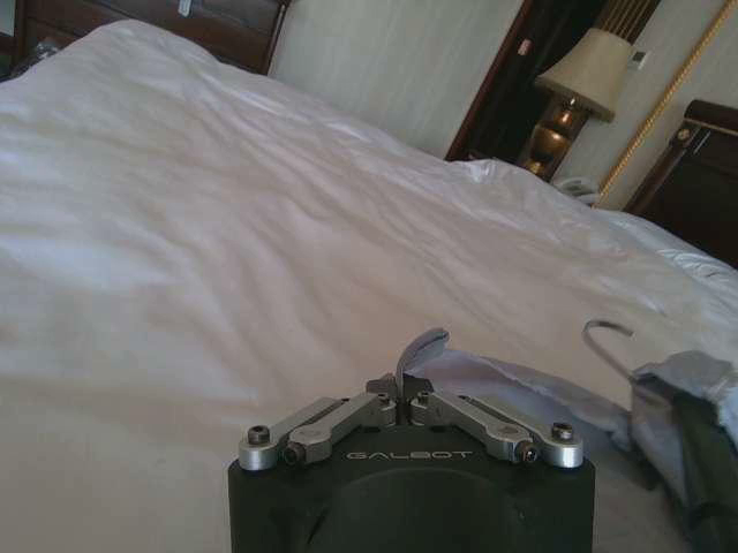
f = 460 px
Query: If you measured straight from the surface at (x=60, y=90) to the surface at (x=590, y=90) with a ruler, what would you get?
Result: 2253 millimeters.
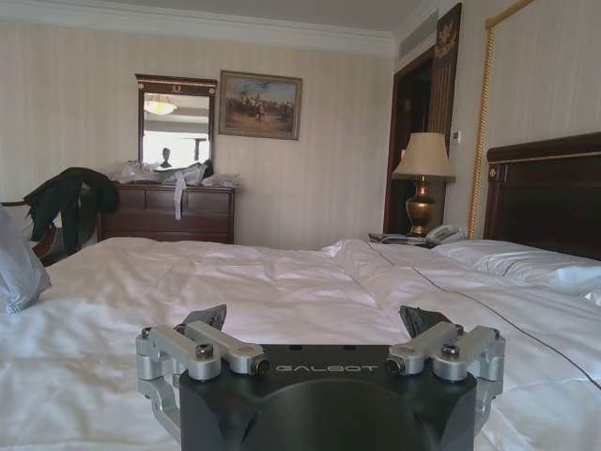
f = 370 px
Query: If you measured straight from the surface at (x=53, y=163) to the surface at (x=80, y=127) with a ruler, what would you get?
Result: 424 millimeters.
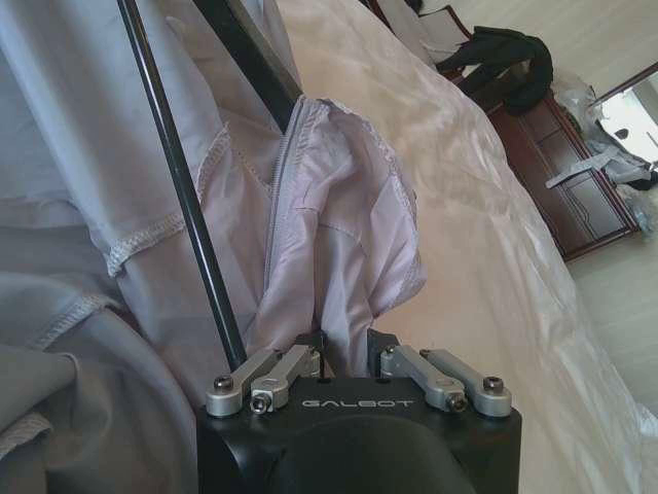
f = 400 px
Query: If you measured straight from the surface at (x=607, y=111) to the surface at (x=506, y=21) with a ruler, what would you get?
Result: 1104 millimeters.
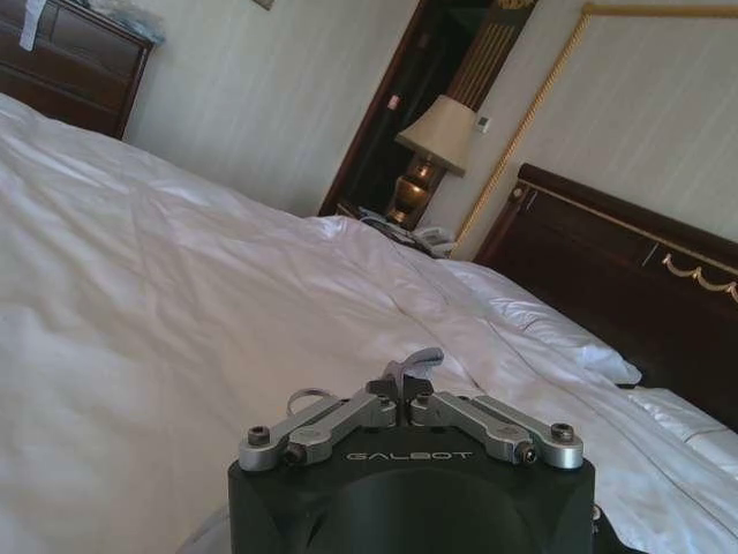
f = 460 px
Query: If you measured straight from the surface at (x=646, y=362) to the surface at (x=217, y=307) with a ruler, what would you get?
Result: 1586 millimeters.
